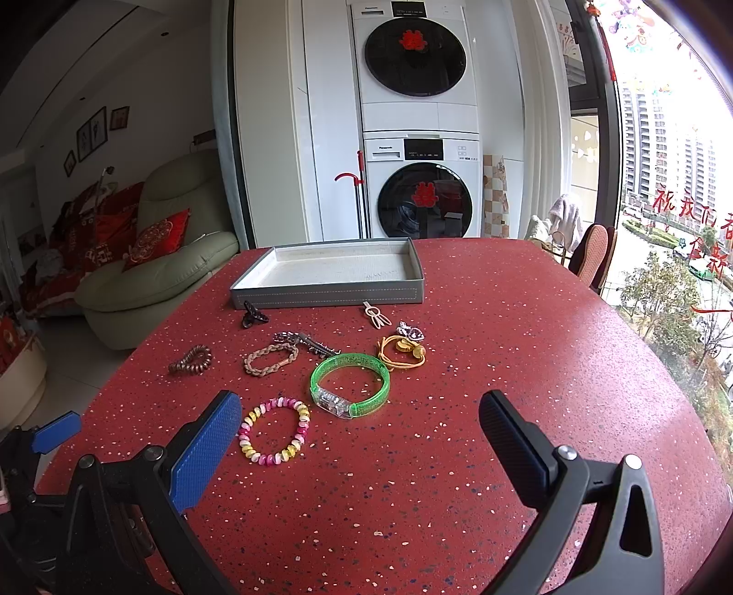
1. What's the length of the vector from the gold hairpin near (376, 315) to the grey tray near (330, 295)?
7.2 cm
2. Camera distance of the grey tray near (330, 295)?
39.3 cm
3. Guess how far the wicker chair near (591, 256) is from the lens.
68.9 cm
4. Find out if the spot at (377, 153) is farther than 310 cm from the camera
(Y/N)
N
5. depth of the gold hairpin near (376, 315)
37.0 cm
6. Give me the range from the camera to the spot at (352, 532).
14.3 cm
